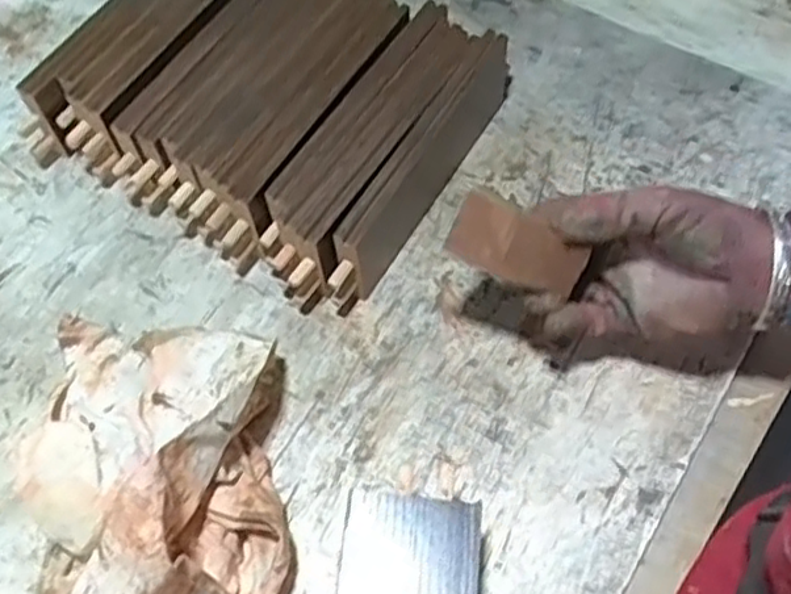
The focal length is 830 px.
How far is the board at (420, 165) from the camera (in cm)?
53.1
